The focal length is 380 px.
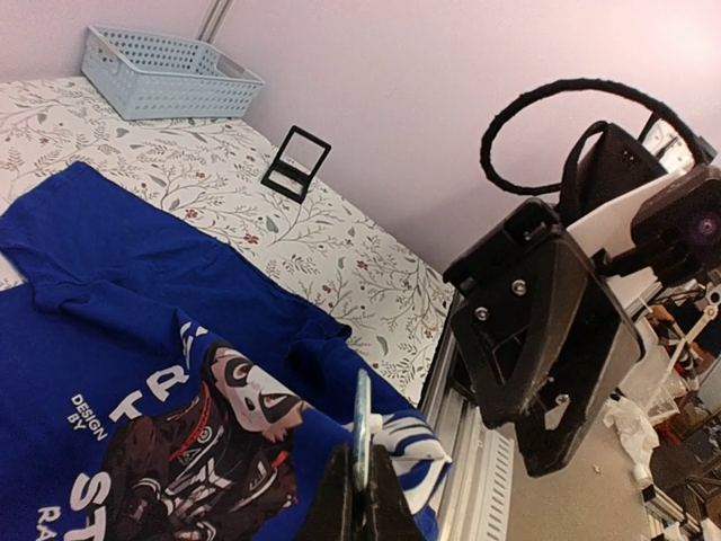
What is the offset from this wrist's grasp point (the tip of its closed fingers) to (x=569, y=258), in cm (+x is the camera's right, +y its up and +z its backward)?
(8.4, 5.4, -4.4)

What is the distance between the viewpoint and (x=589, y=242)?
0.154m

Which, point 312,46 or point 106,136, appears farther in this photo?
point 312,46

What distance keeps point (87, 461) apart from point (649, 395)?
85.5cm

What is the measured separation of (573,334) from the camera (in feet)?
0.504

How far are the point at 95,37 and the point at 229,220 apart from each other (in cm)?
40.1

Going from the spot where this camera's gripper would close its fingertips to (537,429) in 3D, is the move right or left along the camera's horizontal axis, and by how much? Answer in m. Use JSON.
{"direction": "right", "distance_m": 0.068}

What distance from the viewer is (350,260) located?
1.693ft

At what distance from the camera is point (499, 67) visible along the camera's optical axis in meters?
0.542

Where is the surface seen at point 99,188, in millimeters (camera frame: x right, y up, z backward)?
(-270, 80, -337)

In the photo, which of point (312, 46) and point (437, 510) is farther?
point (312, 46)

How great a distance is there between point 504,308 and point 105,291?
0.272 m

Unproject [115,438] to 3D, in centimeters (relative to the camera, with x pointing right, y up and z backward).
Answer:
(-15.2, -10.9, -19.2)

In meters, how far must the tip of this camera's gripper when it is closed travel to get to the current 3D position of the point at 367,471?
0.017

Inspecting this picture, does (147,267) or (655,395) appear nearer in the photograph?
(147,267)

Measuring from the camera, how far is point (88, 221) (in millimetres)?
299

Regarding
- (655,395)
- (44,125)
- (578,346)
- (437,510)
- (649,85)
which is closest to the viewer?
(578,346)

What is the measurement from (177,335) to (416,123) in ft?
1.727

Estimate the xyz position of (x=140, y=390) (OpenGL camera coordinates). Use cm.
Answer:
(-14.9, -8.6, -22.7)

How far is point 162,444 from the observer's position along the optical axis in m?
0.198

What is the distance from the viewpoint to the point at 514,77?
0.539 m

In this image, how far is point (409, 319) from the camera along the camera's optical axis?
0.489m

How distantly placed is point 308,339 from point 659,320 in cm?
78.3

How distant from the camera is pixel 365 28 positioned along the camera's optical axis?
0.595 metres

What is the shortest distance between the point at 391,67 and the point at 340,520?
2.212 ft

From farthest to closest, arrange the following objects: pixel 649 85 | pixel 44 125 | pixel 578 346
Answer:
pixel 649 85 → pixel 44 125 → pixel 578 346

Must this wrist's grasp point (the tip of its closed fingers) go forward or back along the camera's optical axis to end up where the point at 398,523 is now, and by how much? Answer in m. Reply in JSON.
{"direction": "back", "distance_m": 0.035}
